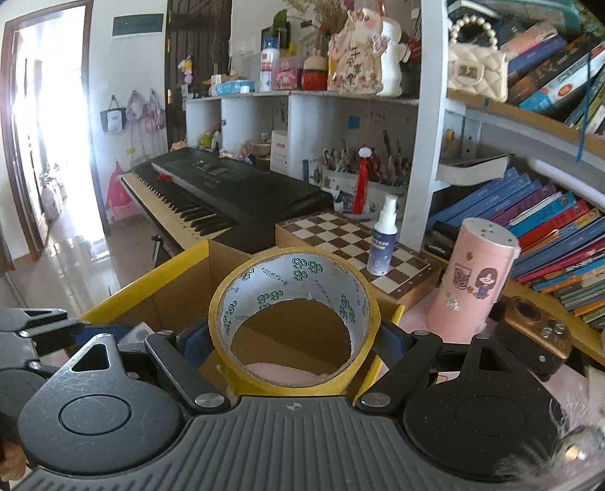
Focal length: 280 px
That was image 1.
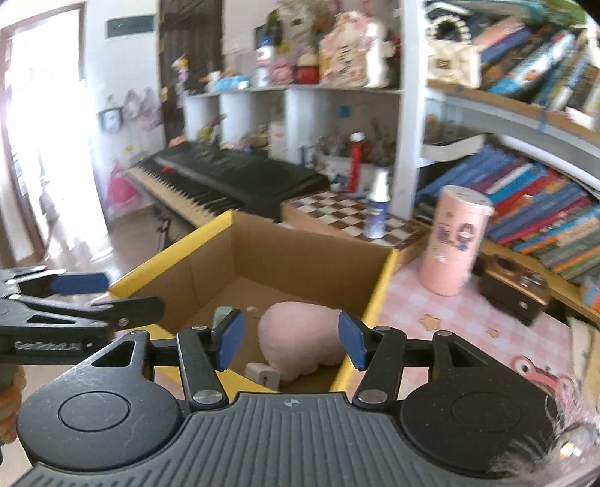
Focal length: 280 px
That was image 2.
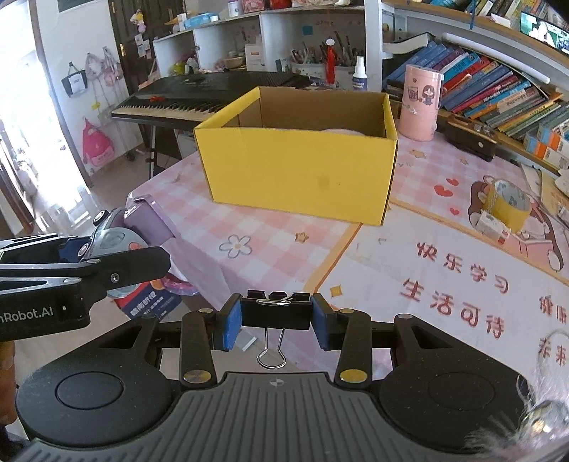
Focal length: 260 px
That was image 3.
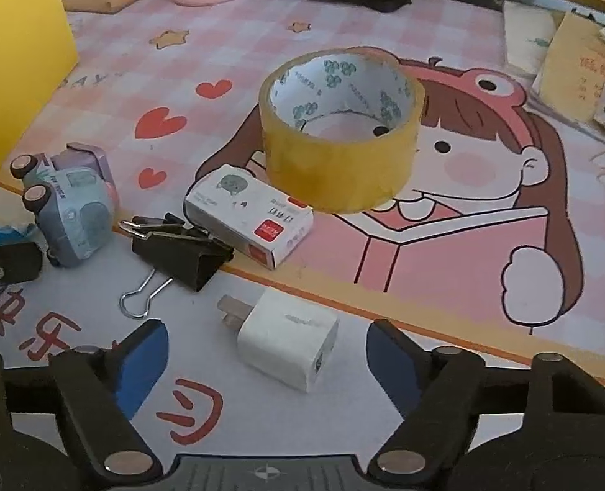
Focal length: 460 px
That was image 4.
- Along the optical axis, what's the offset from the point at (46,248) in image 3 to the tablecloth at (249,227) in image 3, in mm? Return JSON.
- {"answer_mm": 206}
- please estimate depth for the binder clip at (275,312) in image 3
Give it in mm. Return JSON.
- {"answer_mm": 124}
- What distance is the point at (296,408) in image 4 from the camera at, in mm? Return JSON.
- {"answer_mm": 167}
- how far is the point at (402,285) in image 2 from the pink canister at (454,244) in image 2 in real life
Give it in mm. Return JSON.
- {"answer_mm": 113}
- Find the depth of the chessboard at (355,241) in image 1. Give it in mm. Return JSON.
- {"answer_mm": 489}
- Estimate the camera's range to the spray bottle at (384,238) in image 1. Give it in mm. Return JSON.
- {"answer_mm": 369}
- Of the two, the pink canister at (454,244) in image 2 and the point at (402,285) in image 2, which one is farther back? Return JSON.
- {"answer": "point at (402,285) in image 2"}
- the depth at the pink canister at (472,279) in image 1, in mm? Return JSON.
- {"answer_mm": 288}
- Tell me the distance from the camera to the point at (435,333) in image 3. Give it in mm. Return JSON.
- {"answer_mm": 70}
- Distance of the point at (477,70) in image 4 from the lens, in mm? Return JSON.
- {"answer_mm": 309}
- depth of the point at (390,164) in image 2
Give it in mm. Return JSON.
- {"answer_mm": 704}
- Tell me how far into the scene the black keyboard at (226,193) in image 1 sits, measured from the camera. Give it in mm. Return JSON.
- {"answer_mm": 697}
